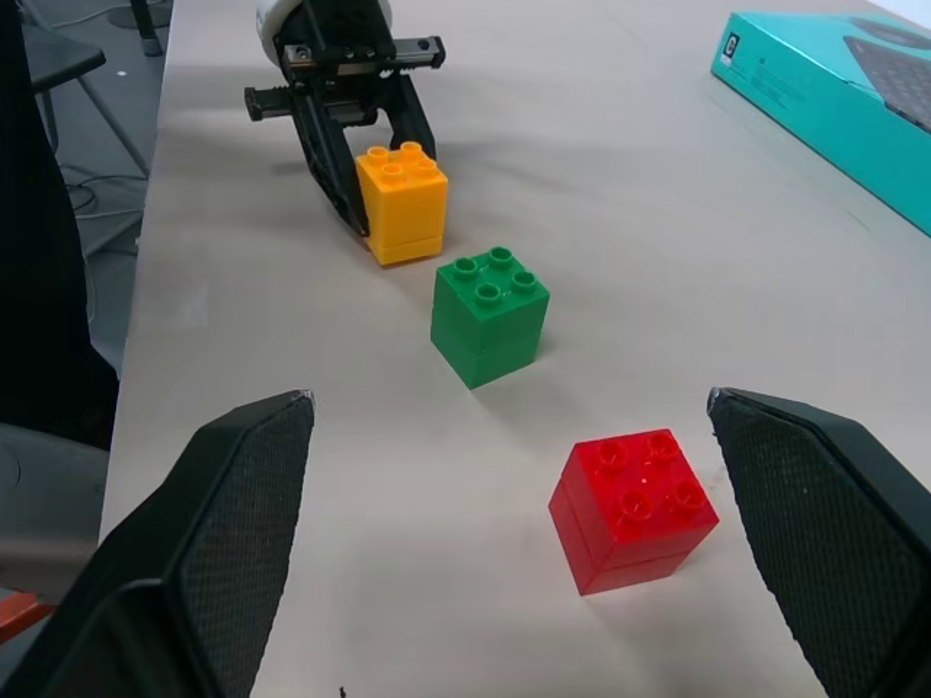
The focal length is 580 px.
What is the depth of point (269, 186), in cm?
29.3
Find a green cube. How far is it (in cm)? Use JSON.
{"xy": [489, 301], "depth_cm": 18.7}
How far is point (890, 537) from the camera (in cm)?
6.1
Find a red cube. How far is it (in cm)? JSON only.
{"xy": [632, 509], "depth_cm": 14.0}
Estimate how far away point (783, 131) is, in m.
0.407
